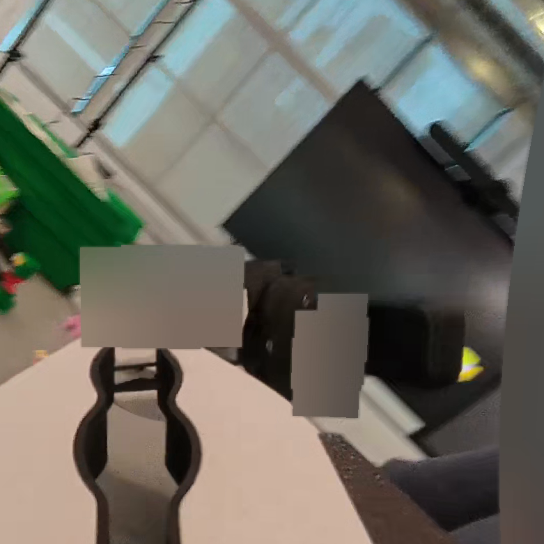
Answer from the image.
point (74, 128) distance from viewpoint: 430 centimeters
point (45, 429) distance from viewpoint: 9 centimeters
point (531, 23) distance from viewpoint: 372 centimeters
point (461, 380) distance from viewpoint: 324 centimeters
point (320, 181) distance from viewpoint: 310 centimeters
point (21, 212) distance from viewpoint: 69 centimeters
